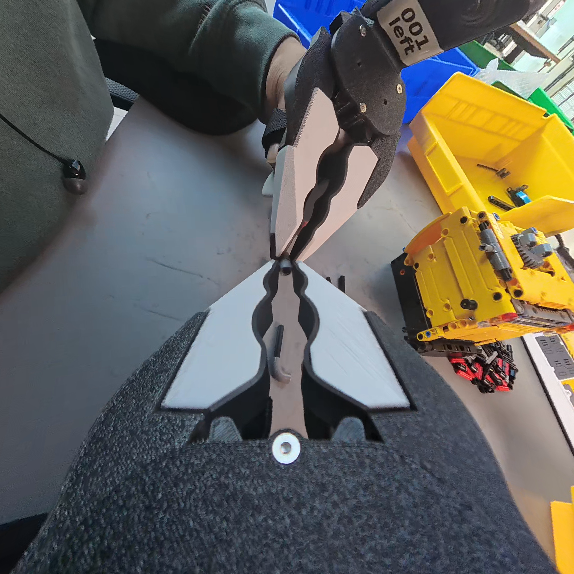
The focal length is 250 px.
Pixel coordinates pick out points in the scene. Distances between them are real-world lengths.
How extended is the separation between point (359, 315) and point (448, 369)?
21.2 cm

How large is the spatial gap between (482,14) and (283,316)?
0.668 feet

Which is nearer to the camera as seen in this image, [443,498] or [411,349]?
[443,498]

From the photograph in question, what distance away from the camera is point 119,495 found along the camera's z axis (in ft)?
0.148

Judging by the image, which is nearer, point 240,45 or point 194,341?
point 194,341

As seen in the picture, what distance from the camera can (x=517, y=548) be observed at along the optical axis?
0.042 meters

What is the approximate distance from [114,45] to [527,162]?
2.214ft

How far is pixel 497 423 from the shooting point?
23.5 centimetres

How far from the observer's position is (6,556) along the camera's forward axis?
0.098 m

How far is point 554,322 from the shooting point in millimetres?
175

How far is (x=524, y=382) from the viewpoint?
27.5 centimetres

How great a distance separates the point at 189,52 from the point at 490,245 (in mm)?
311

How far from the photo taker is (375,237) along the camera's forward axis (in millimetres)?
293

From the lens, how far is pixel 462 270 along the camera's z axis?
0.186 m

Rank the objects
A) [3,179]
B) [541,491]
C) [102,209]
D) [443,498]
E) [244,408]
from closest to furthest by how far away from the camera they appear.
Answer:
[443,498] → [244,408] → [3,179] → [102,209] → [541,491]

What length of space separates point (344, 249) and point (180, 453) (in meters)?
0.241

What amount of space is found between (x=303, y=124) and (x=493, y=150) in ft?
1.794

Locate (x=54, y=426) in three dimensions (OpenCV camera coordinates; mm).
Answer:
(-120, 72, 130)

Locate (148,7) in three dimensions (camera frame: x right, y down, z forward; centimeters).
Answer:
(-12.5, -25.1, 22.5)

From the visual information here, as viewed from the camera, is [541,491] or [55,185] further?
[541,491]

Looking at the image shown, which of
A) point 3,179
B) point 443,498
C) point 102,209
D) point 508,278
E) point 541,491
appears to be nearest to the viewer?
point 443,498

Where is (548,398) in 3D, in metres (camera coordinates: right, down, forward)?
(0.295, 0.126, 0.277)

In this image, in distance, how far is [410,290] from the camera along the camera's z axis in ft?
0.818
